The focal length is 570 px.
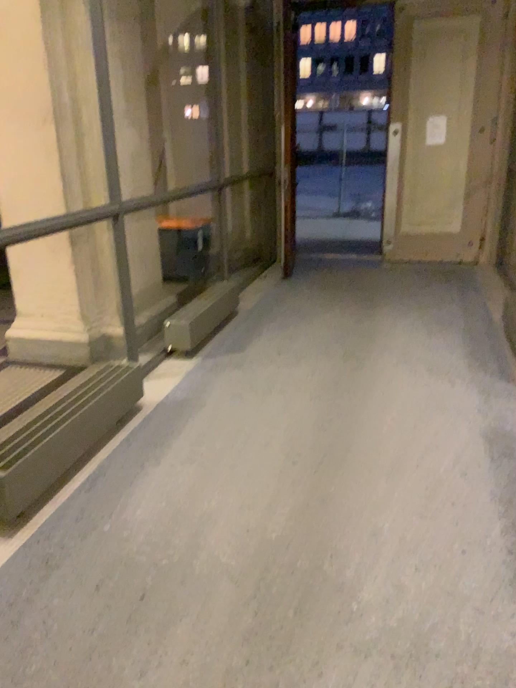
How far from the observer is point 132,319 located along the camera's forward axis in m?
3.83

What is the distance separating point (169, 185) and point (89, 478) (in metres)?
2.87

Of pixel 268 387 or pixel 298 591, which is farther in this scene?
pixel 268 387

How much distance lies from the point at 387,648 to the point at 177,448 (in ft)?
4.56

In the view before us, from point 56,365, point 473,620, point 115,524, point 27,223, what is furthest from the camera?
point 56,365

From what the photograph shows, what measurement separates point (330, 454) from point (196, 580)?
981 millimetres

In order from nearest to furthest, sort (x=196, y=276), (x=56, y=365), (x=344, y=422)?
(x=344, y=422) → (x=56, y=365) → (x=196, y=276)

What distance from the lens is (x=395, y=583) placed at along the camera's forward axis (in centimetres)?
198

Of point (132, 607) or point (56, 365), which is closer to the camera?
point (132, 607)

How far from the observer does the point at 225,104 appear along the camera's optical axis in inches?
196

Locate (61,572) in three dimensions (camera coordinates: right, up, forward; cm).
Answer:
(-71, -85, 206)

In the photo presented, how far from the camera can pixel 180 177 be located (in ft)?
15.8

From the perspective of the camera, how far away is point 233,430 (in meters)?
2.98

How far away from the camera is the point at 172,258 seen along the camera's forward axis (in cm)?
483

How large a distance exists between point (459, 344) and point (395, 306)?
90cm

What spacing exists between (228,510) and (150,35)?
11.7 feet

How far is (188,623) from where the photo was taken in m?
1.83

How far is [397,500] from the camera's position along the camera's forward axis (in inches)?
94.9

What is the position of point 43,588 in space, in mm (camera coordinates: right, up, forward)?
(-749, -883, 1997)

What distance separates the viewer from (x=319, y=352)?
12.9 ft

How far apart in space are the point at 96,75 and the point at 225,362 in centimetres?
210

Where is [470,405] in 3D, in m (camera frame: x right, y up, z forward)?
(1.18, -0.38, 3.16)
